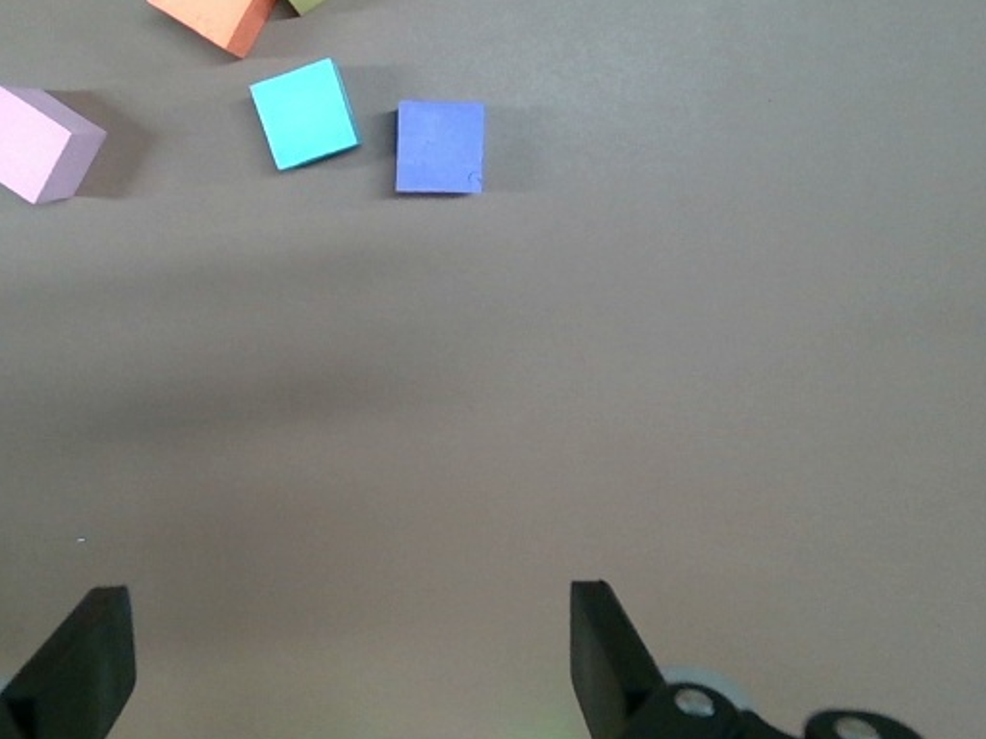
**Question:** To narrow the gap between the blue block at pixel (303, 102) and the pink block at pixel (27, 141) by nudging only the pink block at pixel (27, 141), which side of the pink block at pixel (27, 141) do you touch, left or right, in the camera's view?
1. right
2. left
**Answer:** 2

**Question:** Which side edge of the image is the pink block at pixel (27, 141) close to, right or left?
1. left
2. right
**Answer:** 1

